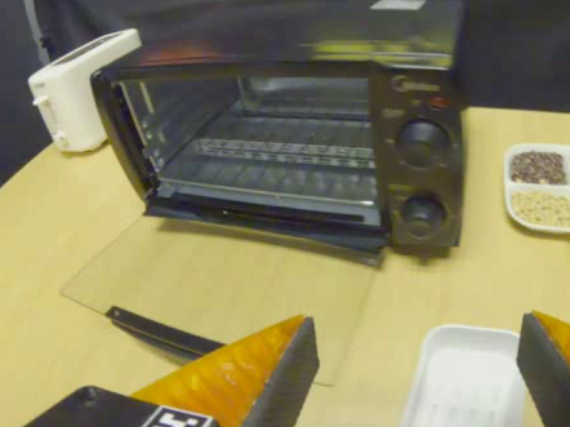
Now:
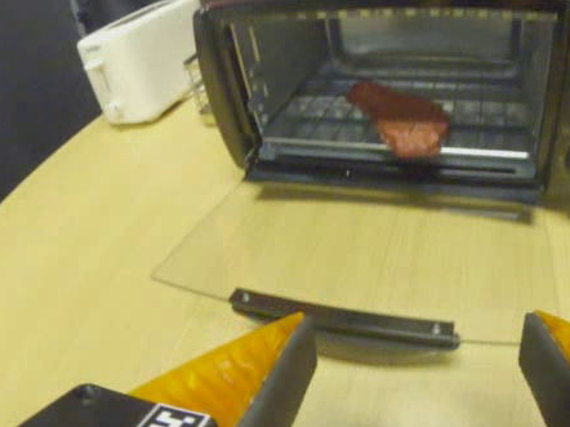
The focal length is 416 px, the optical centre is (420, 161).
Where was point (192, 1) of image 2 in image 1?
[132, 37]
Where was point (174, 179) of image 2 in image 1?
[103, 209]
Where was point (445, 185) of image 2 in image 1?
[308, 227]
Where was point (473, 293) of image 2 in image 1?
hidden
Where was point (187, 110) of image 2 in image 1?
hidden
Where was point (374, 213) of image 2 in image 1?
[246, 250]
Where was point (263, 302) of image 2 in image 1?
[138, 322]
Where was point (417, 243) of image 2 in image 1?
[273, 280]
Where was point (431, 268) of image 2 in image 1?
[277, 304]
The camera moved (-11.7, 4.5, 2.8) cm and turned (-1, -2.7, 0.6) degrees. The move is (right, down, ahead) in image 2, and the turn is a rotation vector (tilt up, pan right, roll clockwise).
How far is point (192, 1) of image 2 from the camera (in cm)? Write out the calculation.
Same point in image 1: (132, 37)
Lens distortion: too large to triangulate
Estimated depth ~ 57.8 cm
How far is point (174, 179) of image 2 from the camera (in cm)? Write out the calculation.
Same point in image 1: (103, 209)
Lens distortion: too large to triangulate
Estimated depth ~ 42.3 cm
